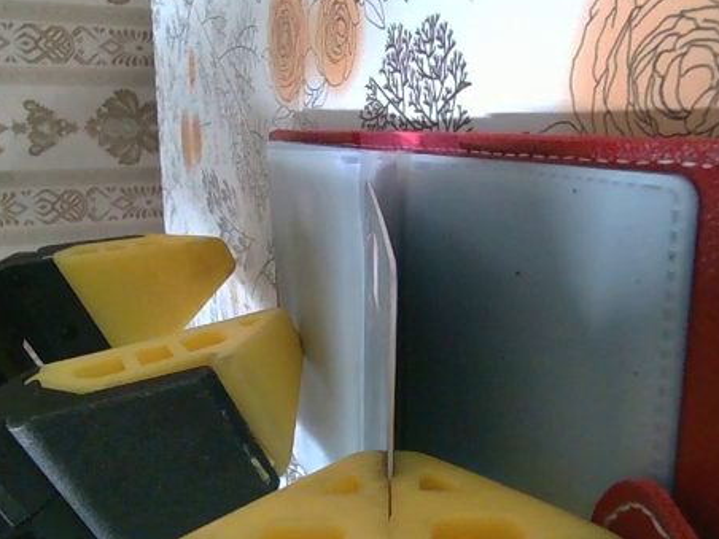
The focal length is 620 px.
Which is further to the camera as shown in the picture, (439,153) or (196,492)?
(196,492)

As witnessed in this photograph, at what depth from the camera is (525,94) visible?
90 millimetres

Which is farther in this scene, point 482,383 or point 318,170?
point 318,170

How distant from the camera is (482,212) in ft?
0.307

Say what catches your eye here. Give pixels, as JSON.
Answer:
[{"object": "thin leaf", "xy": [380, 326]}]

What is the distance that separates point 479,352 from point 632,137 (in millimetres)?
45

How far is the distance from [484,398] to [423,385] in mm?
21

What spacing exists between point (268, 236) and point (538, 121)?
157mm

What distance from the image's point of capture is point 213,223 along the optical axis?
0.328 m

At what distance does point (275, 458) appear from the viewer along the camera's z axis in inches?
5.73

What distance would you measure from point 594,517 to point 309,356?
0.096 m

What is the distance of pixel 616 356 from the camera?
0.237 feet

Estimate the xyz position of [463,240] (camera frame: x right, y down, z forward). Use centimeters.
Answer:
(1.7, -0.5, 10.0)

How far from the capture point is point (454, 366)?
108mm

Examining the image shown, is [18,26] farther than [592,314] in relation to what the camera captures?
Yes

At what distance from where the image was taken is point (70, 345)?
0.230m

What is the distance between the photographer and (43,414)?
12.0cm

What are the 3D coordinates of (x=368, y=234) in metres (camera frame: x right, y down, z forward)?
(0.002, -0.007, 0.129)
